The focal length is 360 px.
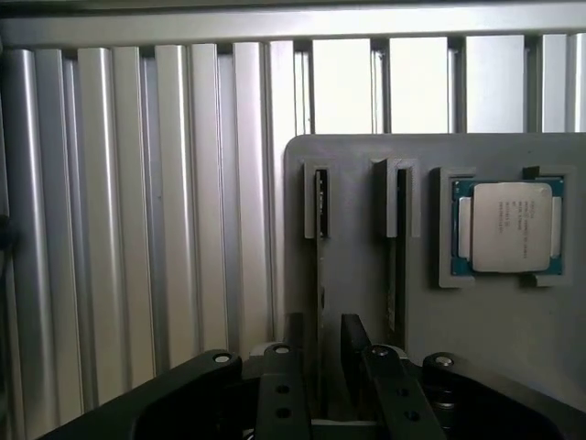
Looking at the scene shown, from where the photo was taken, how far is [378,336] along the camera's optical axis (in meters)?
0.185

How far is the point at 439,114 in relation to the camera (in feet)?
0.617

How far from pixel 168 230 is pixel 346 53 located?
0.132m

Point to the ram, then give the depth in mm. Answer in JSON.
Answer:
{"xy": [320, 209], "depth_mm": 161}

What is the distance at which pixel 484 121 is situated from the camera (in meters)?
0.188

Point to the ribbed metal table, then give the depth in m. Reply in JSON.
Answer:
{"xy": [137, 230], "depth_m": 0.192}

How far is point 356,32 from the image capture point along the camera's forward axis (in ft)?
0.612

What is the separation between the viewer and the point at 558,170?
17.0 cm

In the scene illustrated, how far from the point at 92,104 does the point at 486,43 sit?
21.0 centimetres

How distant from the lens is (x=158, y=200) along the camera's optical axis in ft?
0.633

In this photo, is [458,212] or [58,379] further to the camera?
[58,379]

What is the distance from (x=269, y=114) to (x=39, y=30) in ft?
0.421

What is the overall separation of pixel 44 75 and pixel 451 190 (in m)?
0.217

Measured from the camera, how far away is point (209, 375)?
0.094 meters

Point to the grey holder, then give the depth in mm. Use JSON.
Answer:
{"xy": [439, 320], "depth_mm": 185}

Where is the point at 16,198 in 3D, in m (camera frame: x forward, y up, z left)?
(0.190, 0.014, 0.148)

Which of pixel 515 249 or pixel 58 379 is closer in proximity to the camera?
pixel 515 249

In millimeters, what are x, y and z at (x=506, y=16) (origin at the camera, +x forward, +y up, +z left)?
(186, 108, -112)

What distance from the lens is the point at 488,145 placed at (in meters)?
0.181
